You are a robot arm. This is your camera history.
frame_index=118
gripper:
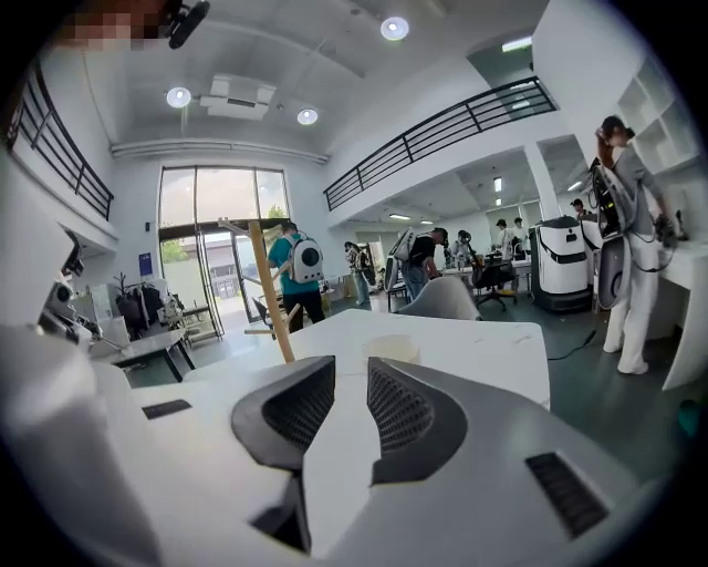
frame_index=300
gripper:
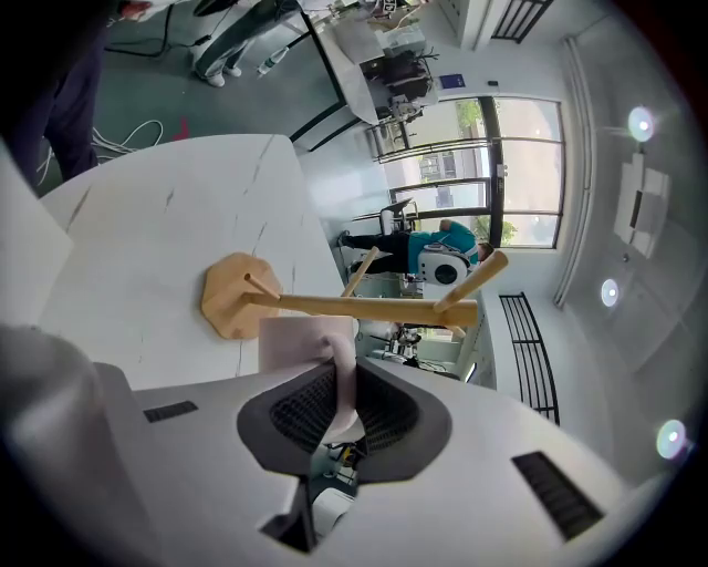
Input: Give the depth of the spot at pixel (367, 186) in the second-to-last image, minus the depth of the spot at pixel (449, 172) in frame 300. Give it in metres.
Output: 1.0
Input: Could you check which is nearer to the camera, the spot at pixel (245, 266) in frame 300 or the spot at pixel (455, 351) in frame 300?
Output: spot at pixel (245, 266) in frame 300
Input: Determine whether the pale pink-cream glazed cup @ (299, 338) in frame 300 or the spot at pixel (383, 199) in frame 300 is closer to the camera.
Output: pale pink-cream glazed cup @ (299, 338) in frame 300
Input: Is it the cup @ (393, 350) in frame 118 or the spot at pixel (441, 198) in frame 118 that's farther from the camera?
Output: spot at pixel (441, 198) in frame 118
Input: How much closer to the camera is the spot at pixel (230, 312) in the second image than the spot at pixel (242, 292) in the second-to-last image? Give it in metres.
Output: 3.4
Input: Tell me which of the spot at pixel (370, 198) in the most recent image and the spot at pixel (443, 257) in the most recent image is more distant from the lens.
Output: spot at pixel (370, 198) in the most recent image
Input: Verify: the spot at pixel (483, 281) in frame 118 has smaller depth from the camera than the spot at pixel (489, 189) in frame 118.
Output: yes
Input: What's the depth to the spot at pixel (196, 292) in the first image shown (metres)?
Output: 2.9
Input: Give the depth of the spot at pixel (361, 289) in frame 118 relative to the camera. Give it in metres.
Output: 3.8
